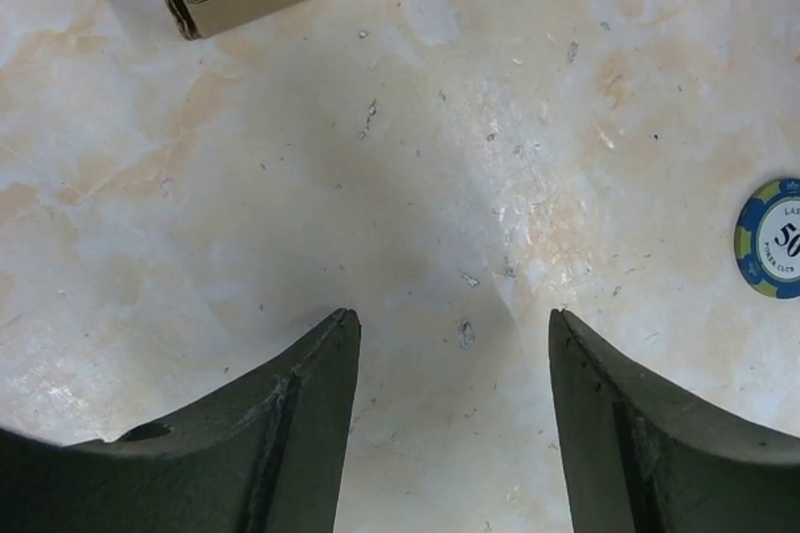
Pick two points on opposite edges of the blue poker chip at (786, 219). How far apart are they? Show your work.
Actual size: about 4.0 cm
Opposite edges: (786, 177), (786, 298)
Size in pixels = 298 - 177 = 121 px
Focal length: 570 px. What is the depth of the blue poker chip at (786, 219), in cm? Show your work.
Depth = focal length * actual size / size in pixels = 570 * 4.0 / 121 = 18.8 cm
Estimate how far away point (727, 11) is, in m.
0.176
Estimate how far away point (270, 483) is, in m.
0.079
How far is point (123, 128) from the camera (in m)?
0.136
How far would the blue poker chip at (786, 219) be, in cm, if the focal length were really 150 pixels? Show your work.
Depth = focal length * actual size / size in pixels = 150 * 4.0 / 121 = 5.0 cm
